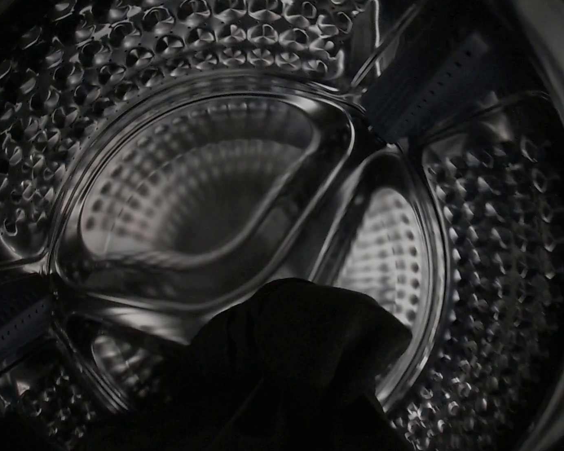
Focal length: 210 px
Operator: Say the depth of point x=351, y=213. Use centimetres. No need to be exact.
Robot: 22 cm.
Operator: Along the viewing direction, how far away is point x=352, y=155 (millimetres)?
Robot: 225 mm.
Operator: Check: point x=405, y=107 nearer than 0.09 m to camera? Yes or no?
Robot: No.
